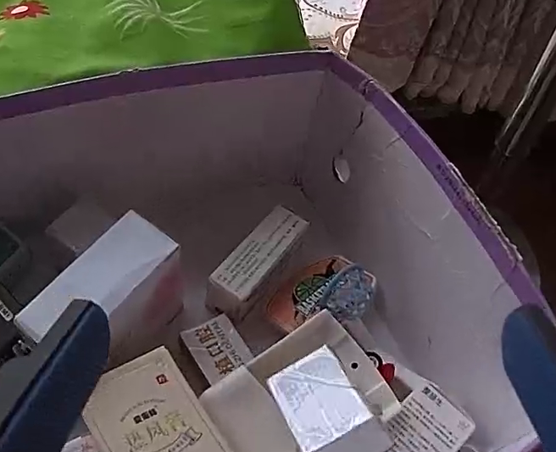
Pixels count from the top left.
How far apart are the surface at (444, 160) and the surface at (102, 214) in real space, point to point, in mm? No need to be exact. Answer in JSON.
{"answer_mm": 192}
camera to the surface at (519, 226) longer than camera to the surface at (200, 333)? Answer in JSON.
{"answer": true}
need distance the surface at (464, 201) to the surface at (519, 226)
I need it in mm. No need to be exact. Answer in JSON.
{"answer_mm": 1096}
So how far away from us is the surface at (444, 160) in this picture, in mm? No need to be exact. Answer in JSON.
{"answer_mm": 252}
